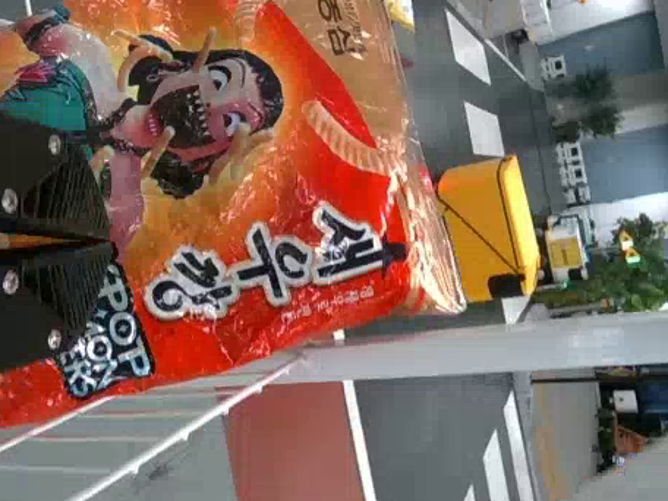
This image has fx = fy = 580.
the spot at x=271, y=94 observed depth (centimeters):
21.5
measured depth of the bag @ x=270, y=156 (centimeters):
21.3
Euclidean distance the bag @ x=270, y=156 to the spot at x=246, y=47 (centimeters):
4.3
camera depth of the spot at x=327, y=441 (centimeters):
235.7
camera depth of the spot at x=473, y=239 (centimeters):
306.6
less depth (the spot at x=356, y=258 vs the spot at x=242, y=476):
spot at x=356, y=258
